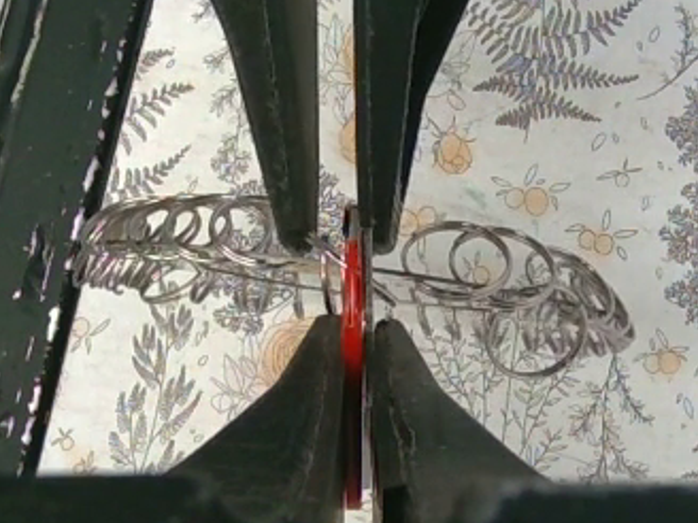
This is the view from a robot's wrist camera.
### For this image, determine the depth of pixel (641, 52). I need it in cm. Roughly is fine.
39

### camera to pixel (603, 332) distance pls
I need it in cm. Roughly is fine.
38

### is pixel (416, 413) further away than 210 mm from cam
Nope.

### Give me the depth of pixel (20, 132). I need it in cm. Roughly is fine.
39

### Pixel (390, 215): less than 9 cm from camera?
Nope.

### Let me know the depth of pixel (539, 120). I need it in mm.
386

